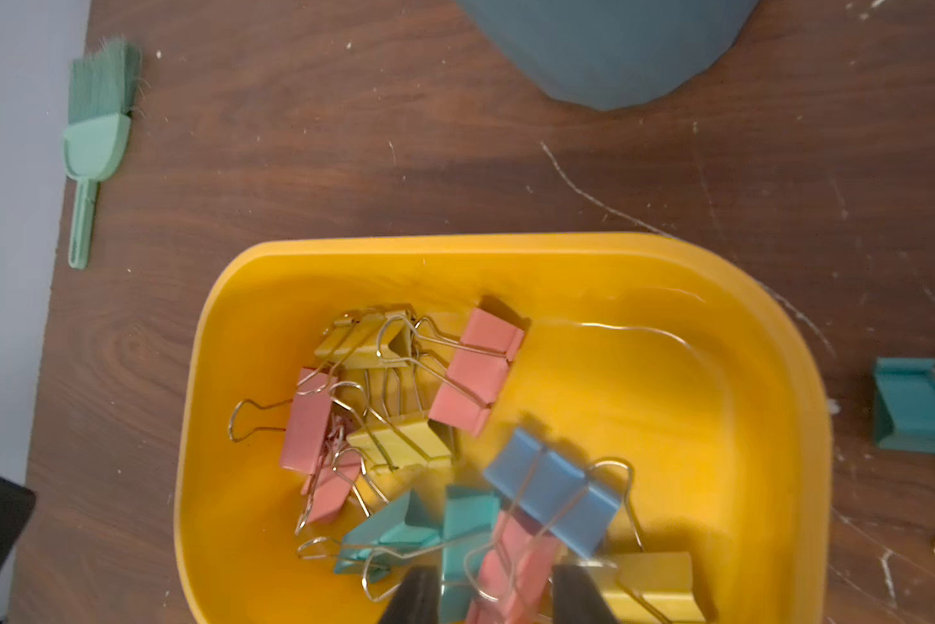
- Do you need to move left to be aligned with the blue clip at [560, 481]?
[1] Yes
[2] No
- [2] No
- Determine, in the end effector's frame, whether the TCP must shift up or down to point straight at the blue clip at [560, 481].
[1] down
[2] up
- [1] down
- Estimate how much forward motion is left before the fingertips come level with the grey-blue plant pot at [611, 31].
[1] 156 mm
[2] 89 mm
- [2] 89 mm
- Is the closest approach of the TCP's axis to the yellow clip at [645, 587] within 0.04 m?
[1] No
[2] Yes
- [1] No
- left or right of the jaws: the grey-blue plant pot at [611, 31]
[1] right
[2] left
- [1] right
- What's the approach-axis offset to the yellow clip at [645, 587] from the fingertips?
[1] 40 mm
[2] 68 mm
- [1] 40 mm
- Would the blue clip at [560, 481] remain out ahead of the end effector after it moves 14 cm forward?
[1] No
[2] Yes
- [1] No
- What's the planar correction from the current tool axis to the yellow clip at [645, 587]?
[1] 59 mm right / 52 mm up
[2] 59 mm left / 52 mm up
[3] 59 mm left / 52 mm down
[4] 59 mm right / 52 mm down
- [4] 59 mm right / 52 mm down
